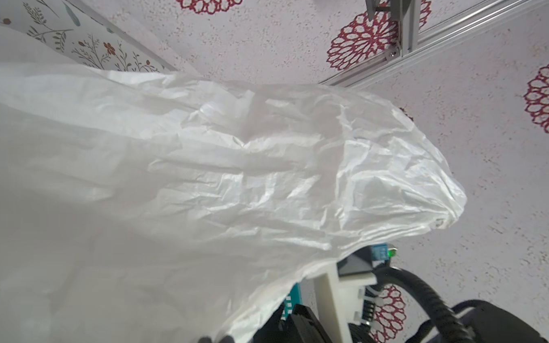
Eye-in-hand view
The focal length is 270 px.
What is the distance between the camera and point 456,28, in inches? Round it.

It's about 28 inches away.

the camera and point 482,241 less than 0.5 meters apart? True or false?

False.

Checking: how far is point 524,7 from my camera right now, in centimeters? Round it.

About 70 centimeters from the camera.

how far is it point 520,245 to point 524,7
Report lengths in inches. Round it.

Close to 18 inches.

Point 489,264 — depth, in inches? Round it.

Its depth is about 26 inches.

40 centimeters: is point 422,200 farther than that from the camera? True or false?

False.

